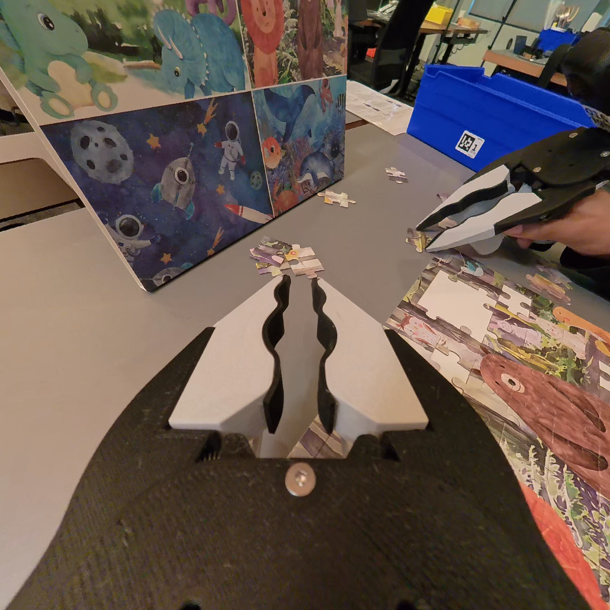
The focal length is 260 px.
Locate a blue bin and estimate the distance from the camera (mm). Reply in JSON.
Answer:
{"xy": [495, 109], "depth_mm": 400}

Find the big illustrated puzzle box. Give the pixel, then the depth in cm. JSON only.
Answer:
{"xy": [198, 158], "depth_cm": 19.6}

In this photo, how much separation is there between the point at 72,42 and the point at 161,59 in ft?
0.151

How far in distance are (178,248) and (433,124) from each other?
0.529m

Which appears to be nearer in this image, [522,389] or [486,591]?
[486,591]

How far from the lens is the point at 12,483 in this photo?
0.416 feet

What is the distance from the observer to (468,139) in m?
0.449

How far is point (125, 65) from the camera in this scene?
0.478 feet

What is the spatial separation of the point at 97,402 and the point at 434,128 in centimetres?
63.2

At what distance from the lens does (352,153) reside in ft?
1.409

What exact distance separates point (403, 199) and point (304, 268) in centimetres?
21.1

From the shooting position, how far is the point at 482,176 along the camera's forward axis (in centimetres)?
28.2

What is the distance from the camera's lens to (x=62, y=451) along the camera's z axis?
0.137 m

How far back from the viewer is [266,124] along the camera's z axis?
23.5cm

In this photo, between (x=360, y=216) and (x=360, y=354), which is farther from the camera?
(x=360, y=216)

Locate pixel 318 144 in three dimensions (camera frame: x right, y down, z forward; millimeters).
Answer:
(16, -188, 300)

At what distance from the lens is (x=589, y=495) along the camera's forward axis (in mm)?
163

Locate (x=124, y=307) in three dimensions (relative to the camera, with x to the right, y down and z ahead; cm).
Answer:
(-13.7, 0.2, 19.4)

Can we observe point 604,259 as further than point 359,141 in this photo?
No
